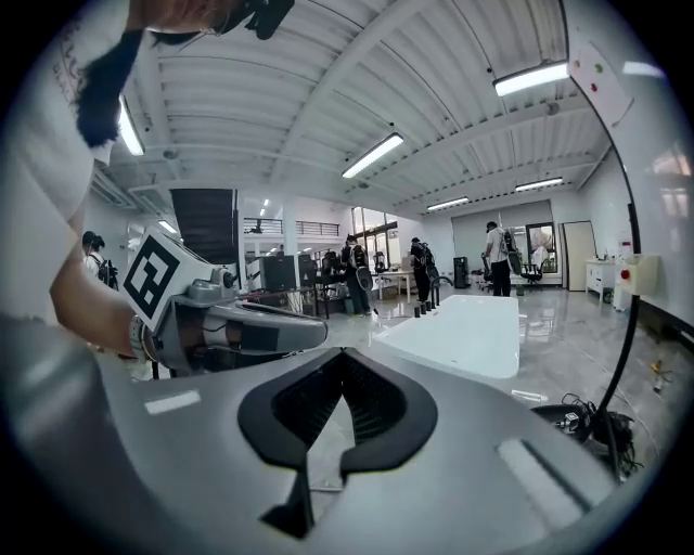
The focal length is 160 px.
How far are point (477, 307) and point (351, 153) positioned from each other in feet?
8.759

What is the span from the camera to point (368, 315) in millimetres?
3060

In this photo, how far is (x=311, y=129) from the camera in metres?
1.664

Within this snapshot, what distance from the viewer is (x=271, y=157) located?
2.112m

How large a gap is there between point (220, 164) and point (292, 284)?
2.296 metres

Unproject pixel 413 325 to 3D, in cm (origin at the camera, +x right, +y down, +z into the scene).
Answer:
(45.1, 33.8, 104.7)

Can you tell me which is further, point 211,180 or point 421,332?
point 211,180

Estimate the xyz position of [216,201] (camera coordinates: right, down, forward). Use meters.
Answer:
(-2.624, -1.507, 2.598)

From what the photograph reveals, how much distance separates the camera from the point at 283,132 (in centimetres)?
163.5

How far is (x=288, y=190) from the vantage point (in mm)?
2890

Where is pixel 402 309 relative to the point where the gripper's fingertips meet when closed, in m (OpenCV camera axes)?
(1.133, 0.625, 3.098)

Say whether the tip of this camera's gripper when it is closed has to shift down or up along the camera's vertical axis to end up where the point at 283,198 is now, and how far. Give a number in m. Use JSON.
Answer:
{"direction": "up", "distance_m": 1.534}

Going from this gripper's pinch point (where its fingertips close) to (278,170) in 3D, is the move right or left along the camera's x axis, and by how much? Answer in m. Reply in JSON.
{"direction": "left", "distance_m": 1.136}

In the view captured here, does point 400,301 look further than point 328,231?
No

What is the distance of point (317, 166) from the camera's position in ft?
7.744

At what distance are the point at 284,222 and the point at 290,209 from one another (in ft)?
0.955

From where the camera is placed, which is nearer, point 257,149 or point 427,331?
point 427,331

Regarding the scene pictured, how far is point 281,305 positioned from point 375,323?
74.99 inches

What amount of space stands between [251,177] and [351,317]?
10.572ft

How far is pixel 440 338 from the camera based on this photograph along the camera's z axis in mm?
805

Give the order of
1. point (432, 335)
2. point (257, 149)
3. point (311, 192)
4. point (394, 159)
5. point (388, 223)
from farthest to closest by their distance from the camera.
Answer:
1. point (388, 223)
2. point (311, 192)
3. point (394, 159)
4. point (257, 149)
5. point (432, 335)

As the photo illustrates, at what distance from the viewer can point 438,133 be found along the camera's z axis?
1.705m

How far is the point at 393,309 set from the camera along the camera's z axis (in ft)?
10.706

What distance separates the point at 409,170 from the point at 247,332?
3.677 m

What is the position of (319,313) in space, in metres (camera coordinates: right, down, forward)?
(-0.584, 0.783, 3.329)

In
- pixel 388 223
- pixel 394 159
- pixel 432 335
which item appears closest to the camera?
pixel 432 335

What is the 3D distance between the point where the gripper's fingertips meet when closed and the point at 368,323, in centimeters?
269.9
